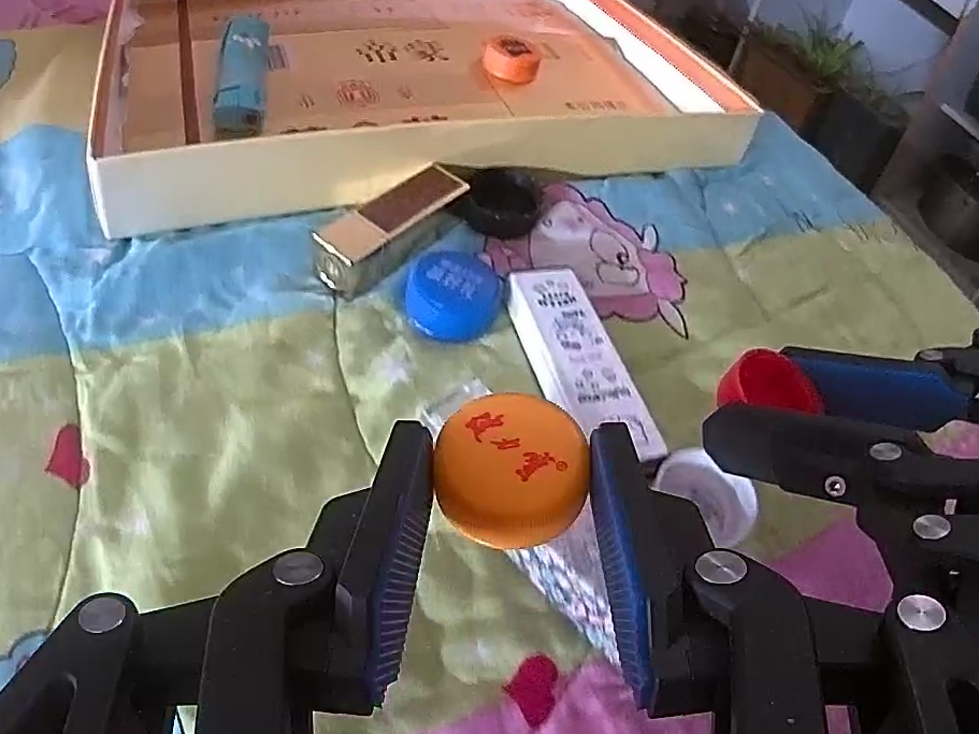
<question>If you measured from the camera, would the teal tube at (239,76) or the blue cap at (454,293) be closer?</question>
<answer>The blue cap is closer to the camera.</answer>
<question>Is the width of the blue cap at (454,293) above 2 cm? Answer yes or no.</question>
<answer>yes</answer>
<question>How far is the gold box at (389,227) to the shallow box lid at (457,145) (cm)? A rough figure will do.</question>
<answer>Roughly 5 cm.</answer>
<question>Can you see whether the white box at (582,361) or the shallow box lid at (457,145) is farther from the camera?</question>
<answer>My answer is the shallow box lid.</answer>
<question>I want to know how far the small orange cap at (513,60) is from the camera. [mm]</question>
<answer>Roughly 325 mm.</answer>
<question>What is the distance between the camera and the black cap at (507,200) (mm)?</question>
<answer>251 mm.</answer>
